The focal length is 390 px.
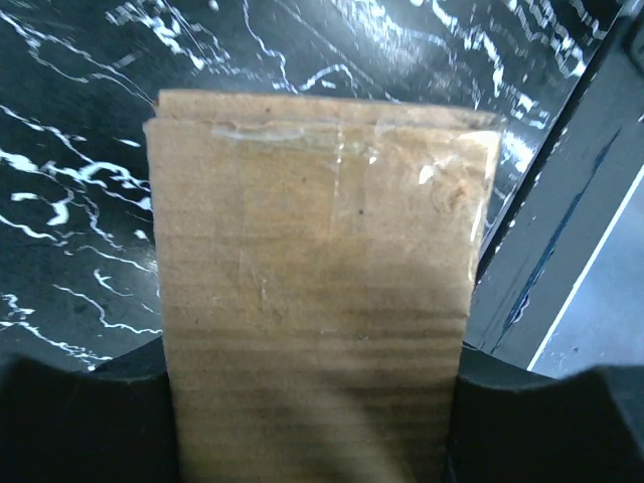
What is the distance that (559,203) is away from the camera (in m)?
0.39

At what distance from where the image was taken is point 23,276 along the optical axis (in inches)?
9.60

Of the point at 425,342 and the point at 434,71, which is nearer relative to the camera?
the point at 425,342

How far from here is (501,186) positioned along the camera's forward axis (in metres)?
0.36

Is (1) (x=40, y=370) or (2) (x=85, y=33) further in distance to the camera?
(2) (x=85, y=33)

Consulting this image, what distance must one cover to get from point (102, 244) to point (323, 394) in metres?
0.24

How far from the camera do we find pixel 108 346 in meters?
0.27

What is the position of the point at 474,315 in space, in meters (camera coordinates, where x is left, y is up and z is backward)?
(-0.147, -0.068, -0.381)

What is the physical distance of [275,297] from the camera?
0.203 feet

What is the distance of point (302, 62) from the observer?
274mm

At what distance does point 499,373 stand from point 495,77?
0.33 m

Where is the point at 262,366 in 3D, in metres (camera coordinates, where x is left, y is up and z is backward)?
(0.010, -0.020, -0.066)

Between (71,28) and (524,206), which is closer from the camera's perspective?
(71,28)

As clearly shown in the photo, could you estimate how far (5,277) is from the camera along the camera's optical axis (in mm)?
241

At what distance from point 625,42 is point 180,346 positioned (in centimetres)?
48.2

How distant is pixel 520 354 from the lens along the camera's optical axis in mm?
412

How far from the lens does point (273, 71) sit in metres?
0.27

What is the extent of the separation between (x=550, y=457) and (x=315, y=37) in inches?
11.30

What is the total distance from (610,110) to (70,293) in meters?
0.49

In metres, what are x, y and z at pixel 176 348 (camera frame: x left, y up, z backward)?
(0.024, -0.017, -0.064)

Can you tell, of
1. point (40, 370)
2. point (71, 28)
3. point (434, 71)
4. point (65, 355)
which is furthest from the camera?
point (434, 71)

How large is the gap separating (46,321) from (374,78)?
284 mm

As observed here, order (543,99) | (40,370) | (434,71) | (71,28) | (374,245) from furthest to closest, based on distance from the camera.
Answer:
(543,99) > (434,71) > (71,28) > (374,245) > (40,370)
